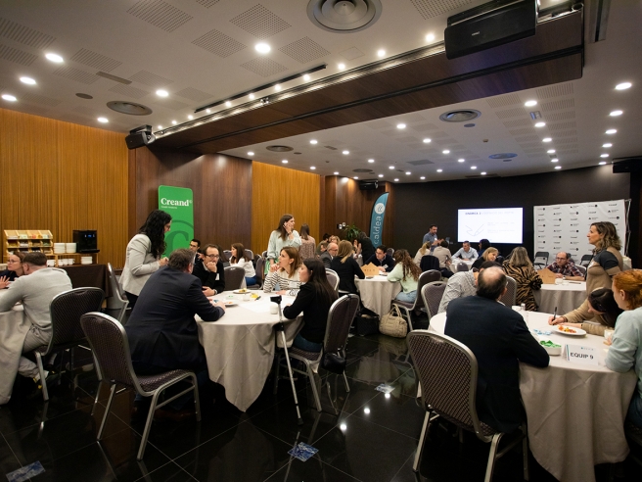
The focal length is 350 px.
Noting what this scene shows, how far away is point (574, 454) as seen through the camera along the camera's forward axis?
1.91 metres

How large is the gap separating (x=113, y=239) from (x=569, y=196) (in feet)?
44.4

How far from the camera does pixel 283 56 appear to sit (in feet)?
13.8

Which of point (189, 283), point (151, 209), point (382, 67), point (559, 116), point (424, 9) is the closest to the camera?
point (189, 283)

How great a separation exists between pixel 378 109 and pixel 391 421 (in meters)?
4.43

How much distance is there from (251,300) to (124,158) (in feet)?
19.8

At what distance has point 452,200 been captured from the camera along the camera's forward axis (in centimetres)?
1421

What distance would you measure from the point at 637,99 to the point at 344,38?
4884mm

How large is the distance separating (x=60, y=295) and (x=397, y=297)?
3.94 m

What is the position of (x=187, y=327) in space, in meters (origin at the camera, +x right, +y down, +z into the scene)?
(-1.03, 0.67, 2.70)

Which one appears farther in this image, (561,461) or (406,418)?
(406,418)

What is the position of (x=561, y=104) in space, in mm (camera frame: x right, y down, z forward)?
(3901, -2217, 5607)

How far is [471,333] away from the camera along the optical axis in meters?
1.96

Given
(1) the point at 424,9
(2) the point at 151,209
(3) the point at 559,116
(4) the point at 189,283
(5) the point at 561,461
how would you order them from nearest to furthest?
(5) the point at 561,461
(4) the point at 189,283
(1) the point at 424,9
(3) the point at 559,116
(2) the point at 151,209

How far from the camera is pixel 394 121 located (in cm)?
665

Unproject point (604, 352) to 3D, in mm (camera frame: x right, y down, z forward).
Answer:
(1752, 687, 2131)

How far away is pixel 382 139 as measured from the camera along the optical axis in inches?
315

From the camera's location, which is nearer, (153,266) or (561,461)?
(561,461)

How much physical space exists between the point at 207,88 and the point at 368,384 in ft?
15.0

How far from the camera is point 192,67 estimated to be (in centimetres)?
449

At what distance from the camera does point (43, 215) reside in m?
6.70

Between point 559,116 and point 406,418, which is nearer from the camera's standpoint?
point 406,418

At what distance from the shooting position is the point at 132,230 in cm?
783
